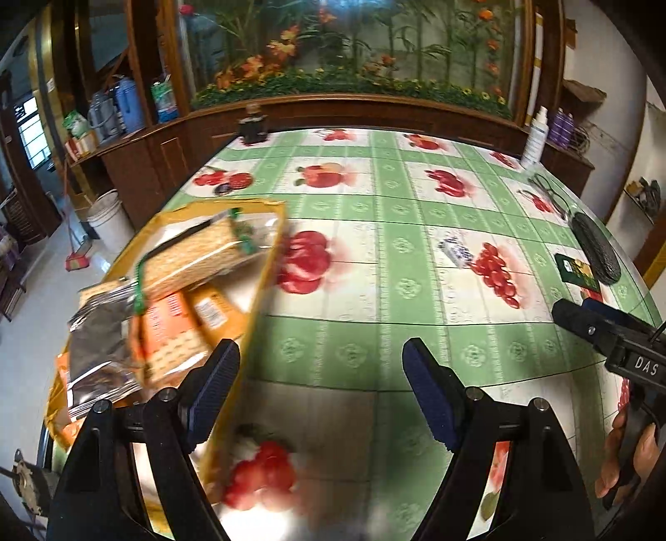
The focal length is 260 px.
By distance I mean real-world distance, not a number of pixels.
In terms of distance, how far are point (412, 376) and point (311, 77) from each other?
4.335 feet

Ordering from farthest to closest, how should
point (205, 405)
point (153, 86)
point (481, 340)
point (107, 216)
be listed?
point (107, 216) → point (153, 86) → point (481, 340) → point (205, 405)

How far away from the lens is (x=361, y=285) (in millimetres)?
234

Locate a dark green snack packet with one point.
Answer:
[577,270]

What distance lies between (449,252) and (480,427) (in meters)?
0.229

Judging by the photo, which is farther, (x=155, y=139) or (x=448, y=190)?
(x=155, y=139)

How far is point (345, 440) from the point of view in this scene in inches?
5.74

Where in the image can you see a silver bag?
[99, 345]

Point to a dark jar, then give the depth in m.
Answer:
[252, 127], 0.483 m

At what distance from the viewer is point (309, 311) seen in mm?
219

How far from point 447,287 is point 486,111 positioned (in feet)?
4.338

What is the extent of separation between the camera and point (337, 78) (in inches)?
38.07

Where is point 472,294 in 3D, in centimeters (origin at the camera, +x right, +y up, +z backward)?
(14.8, -2.1, -21.8)

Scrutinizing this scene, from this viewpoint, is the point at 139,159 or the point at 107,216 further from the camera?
the point at 107,216

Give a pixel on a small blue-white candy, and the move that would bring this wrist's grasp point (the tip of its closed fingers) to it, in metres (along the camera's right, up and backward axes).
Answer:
(456, 249), offset (0.151, 0.061, -0.126)

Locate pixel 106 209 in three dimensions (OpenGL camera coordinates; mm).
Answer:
(-1450, 432, -1252)

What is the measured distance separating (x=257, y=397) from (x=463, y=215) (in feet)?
1.061

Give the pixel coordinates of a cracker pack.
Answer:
(195, 253)

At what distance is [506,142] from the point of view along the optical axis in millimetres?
976

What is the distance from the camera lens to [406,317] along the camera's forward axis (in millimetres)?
209

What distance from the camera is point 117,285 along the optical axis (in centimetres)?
17.0

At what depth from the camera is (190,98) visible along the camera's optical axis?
3.320 ft

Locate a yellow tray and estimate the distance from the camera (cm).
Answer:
(266, 249), 22.0 cm
